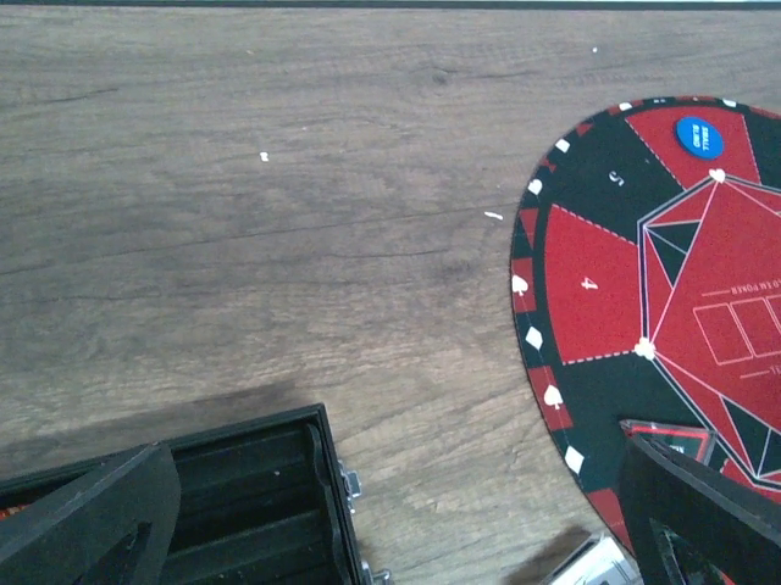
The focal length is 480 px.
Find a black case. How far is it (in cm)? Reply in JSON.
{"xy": [266, 488], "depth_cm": 26.7}
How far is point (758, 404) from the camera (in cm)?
35.0
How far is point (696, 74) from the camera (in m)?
0.497
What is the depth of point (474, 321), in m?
0.338
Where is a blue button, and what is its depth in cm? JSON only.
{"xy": [701, 139], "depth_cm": 45.4}
